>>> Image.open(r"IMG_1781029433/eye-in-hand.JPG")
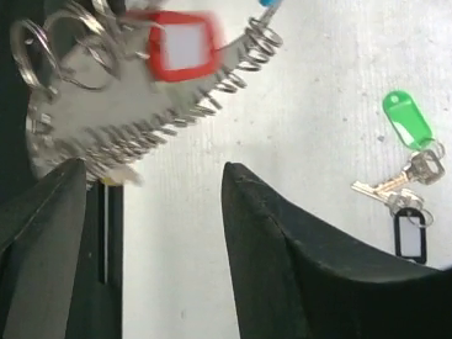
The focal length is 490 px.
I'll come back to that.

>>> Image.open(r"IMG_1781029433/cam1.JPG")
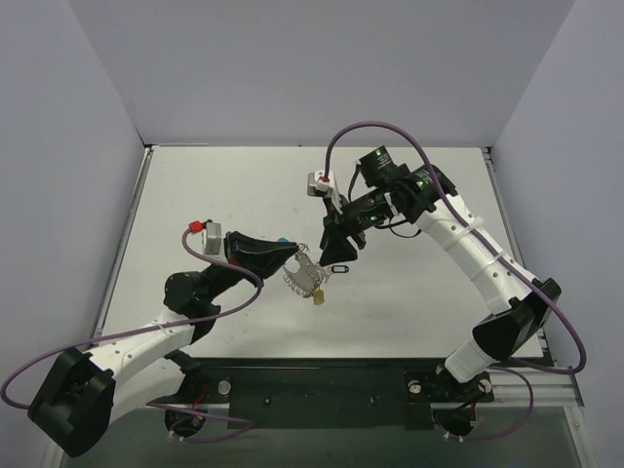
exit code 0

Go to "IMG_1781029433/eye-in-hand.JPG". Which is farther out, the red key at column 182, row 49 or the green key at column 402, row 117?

the green key

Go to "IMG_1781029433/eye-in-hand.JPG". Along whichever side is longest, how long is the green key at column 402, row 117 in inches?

about 2.0 inches

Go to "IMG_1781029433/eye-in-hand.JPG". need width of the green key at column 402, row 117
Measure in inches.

about 0.9 inches

